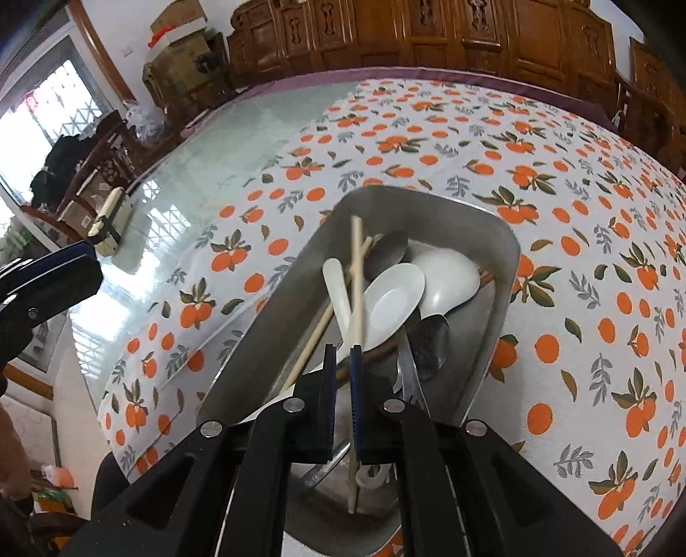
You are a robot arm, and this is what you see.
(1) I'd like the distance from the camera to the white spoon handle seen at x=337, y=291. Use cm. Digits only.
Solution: 17
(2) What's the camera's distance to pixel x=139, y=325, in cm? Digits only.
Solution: 26
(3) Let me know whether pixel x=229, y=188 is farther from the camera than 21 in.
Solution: Nope.
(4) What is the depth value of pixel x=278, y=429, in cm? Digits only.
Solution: 7
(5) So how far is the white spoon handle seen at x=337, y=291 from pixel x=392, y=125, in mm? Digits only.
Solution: 287
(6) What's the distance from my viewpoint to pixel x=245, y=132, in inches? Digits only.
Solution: 18
